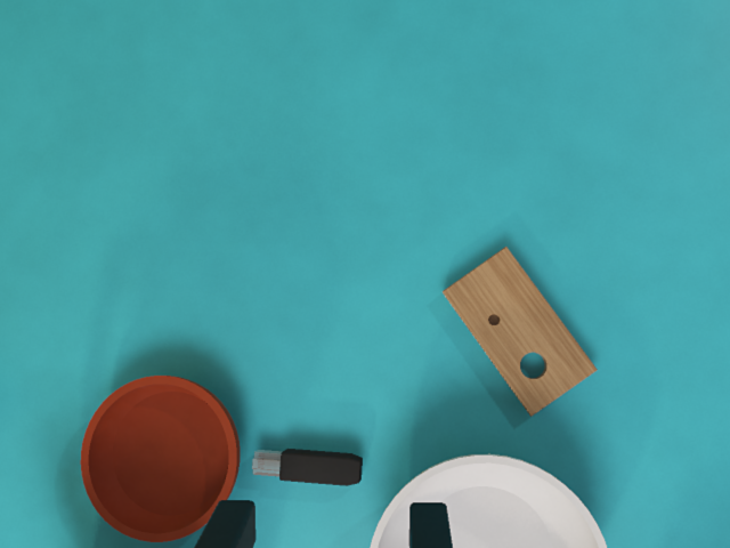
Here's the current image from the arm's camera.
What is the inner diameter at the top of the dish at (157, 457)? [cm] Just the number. 7.5
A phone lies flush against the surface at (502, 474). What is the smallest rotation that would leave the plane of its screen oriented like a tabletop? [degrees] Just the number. 52
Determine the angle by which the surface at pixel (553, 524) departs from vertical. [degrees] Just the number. 46
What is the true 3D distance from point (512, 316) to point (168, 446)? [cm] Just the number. 19.6
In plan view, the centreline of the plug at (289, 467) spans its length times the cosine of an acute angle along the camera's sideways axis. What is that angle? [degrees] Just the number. 4
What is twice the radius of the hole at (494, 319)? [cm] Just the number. 0.6
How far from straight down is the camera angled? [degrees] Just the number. 10
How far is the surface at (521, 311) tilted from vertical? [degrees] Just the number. 90
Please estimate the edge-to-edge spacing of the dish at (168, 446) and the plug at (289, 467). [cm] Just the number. 0.6
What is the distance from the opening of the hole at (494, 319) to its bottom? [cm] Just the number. 0.5
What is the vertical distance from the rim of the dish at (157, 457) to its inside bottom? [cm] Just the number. 1.5
